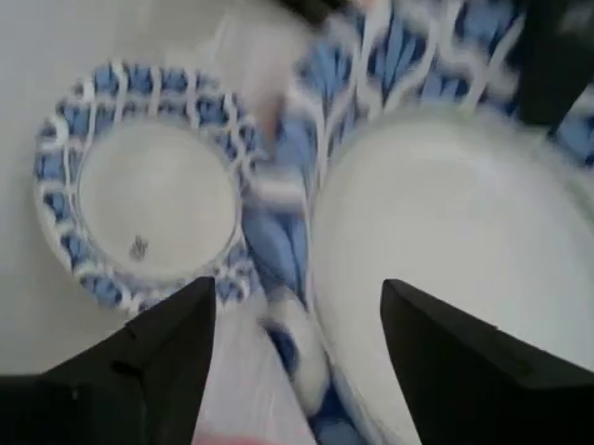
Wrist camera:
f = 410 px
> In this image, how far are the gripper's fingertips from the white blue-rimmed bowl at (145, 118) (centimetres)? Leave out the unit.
22.4
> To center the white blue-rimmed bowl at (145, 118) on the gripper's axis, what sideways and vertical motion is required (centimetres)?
9.1 to the left, 2.7 up
